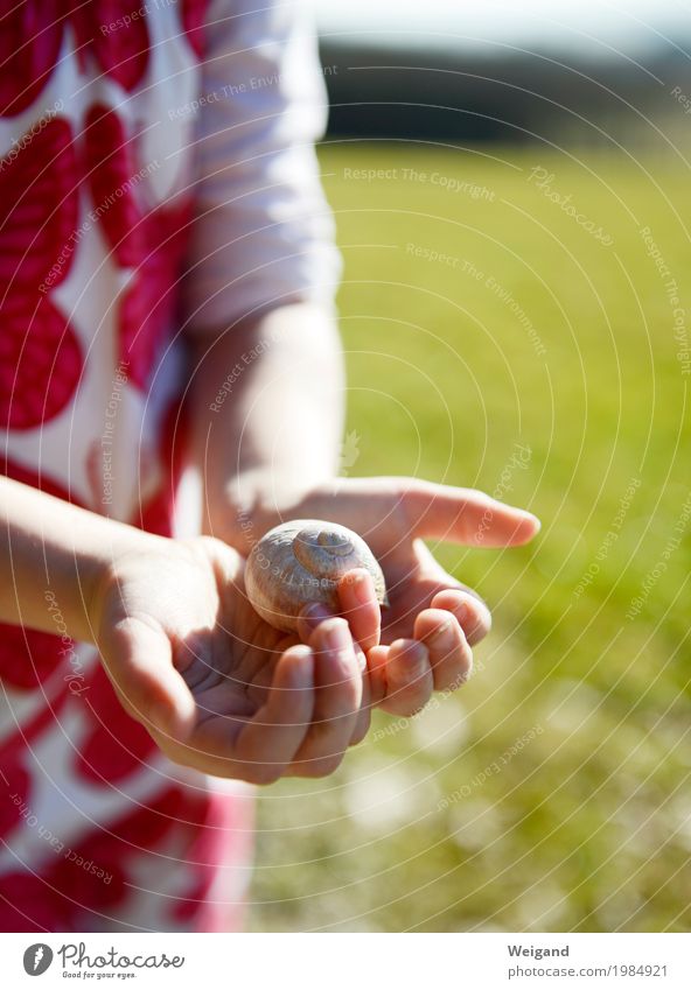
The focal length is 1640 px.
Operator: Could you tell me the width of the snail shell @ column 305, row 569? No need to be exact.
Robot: My estimate is 4cm.
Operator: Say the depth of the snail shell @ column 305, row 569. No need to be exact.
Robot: I'd estimate 47cm.
